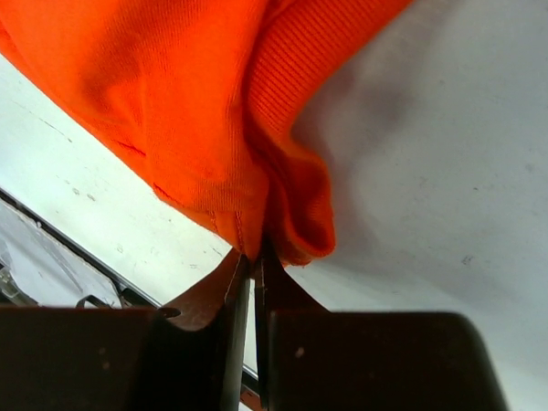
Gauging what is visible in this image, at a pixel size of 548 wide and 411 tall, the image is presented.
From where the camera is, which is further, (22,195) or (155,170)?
(22,195)

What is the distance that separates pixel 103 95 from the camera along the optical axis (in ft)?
0.36

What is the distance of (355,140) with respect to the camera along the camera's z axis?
0.315 ft

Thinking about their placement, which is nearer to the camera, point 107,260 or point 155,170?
point 155,170

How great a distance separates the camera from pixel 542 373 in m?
0.12

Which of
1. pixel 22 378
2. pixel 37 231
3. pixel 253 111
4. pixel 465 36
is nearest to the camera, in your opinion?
pixel 22 378

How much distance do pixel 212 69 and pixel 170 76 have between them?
0.01 metres

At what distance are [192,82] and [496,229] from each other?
0.09 metres

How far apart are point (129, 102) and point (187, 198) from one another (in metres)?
0.04

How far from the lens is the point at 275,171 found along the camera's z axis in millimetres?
106

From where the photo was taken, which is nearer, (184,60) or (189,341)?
(189,341)

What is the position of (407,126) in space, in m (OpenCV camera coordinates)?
(0.032, -0.019, 0.086)

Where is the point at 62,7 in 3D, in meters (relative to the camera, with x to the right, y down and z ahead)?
(-0.059, -0.055, 0.097)

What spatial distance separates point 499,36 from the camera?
0.07 metres

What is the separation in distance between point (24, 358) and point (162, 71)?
8.1cm

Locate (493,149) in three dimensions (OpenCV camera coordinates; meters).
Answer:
(0.049, -0.012, 0.079)

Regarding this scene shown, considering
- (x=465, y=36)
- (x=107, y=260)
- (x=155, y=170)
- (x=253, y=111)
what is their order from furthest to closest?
1. (x=107, y=260)
2. (x=155, y=170)
3. (x=253, y=111)
4. (x=465, y=36)

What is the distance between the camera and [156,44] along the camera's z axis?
3.59 inches

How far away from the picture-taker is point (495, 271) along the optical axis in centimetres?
10.1

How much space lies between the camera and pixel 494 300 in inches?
4.26

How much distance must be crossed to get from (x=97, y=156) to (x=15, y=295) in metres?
0.90

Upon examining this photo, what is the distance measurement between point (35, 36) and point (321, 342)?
12.8 cm

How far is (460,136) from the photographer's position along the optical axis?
0.08 metres
